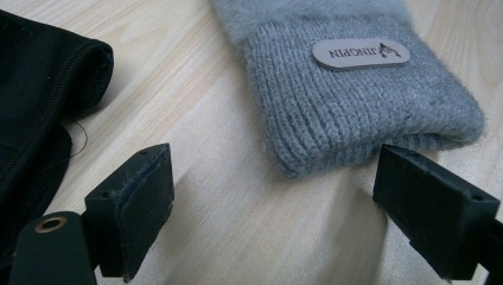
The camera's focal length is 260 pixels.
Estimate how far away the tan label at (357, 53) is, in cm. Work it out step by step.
Physical span ~ 3.7 cm
Endpoints: (312, 53), (408, 53)
Span in pixels = 408 - 312 = 96 px
Depth = focal length * physical span / span in pixels = 260 * 3.7 / 96 = 10.0 cm
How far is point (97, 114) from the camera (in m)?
0.12
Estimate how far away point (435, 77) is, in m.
0.10
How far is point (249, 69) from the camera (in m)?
0.11
